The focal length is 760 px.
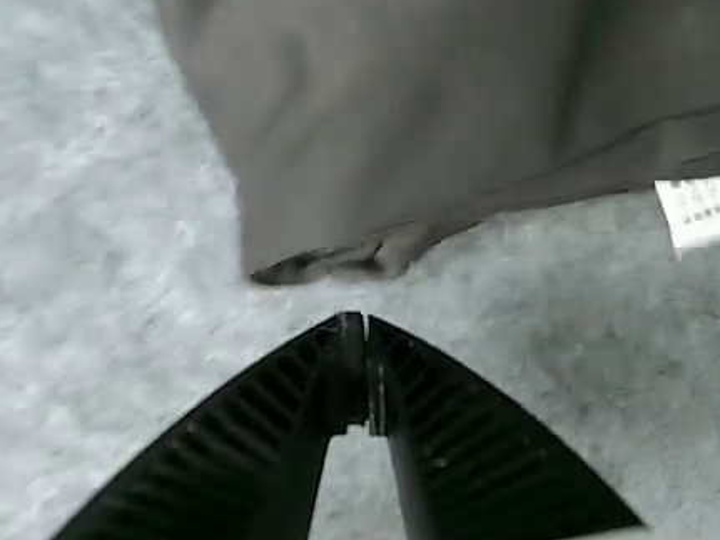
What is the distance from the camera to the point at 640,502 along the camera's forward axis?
0.686ft

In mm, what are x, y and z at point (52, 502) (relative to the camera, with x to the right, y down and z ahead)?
(-82, 62, 215)

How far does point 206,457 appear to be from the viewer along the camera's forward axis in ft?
0.323

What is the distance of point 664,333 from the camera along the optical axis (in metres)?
0.187

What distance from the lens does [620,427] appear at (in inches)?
7.82

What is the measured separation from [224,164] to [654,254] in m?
0.102

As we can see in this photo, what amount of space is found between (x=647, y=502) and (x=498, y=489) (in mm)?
138

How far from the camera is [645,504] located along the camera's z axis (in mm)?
209

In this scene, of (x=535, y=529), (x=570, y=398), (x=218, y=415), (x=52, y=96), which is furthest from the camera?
(x=570, y=398)

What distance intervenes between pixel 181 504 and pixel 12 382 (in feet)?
0.417

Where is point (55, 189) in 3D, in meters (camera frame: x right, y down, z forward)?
(-0.069, -0.018, 0.176)

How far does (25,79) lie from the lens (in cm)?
16.6

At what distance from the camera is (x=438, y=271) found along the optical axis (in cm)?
18.1

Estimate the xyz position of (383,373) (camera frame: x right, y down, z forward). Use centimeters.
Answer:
(0.4, 1.6, 12.0)

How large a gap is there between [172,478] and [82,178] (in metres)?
0.101

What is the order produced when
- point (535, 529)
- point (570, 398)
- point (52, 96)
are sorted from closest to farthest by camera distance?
point (535, 529) → point (52, 96) → point (570, 398)

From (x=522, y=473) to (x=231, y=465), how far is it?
35 mm

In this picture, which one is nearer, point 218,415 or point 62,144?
point 218,415

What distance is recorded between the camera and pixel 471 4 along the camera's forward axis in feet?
0.480

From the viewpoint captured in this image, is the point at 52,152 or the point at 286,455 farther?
the point at 52,152

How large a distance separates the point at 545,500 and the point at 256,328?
4.42 inches

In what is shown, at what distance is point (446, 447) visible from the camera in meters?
0.099

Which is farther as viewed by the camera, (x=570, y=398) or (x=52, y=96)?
(x=570, y=398)
